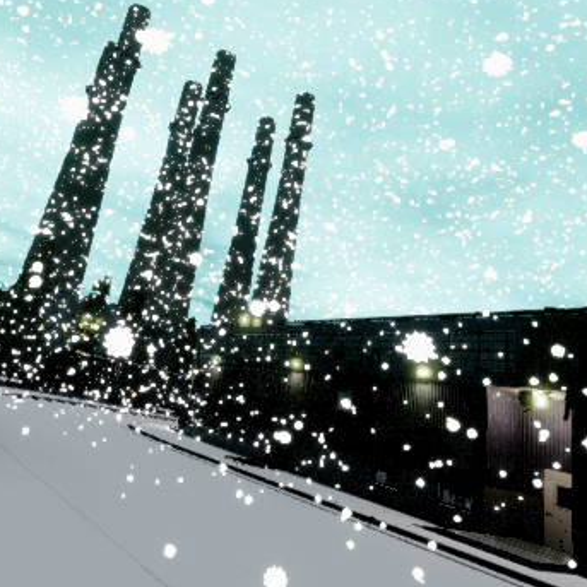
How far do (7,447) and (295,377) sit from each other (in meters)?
17.6

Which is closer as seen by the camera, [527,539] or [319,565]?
[319,565]

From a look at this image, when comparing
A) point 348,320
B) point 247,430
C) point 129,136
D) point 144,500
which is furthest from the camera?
point 247,430

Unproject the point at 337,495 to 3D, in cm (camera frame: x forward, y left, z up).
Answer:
(2504, -159, -820)

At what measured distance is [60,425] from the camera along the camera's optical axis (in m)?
30.3

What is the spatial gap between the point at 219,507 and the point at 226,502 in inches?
47.8

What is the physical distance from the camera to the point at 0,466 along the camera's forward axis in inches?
540

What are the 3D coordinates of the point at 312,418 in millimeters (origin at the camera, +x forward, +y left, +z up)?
(29966, -691, -6169)

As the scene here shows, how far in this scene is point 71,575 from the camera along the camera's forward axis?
7.67 meters

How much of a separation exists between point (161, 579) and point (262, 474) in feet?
59.9

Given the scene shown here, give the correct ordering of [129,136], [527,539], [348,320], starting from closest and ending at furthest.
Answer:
[129,136], [527,539], [348,320]

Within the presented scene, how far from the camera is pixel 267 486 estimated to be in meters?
24.3

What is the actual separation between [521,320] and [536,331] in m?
0.74

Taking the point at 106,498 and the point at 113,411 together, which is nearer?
the point at 106,498

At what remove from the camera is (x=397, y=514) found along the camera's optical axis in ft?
76.7

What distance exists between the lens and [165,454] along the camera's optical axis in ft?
91.8

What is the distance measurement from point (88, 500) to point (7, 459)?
10.0 ft

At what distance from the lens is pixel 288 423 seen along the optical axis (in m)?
31.4

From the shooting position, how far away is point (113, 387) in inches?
2609

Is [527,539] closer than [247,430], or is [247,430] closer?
[527,539]

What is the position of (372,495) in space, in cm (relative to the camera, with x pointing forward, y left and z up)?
(2566, -307, -832)

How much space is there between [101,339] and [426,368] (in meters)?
63.6

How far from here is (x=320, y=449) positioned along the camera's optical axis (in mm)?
28903
